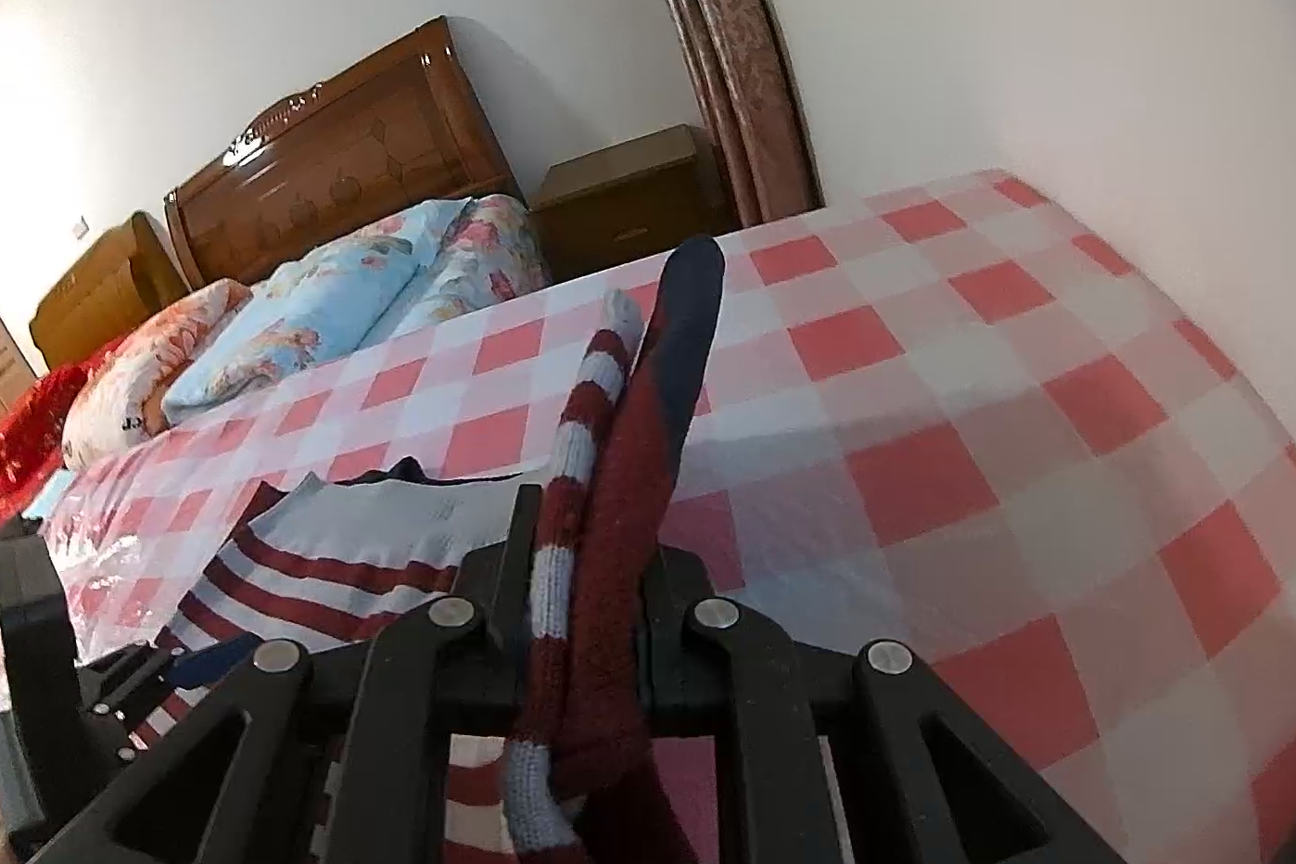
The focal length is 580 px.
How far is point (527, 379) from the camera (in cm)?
39.2
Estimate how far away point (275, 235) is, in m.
1.821
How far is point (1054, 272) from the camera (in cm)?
26.3
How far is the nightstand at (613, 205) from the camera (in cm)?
153.1
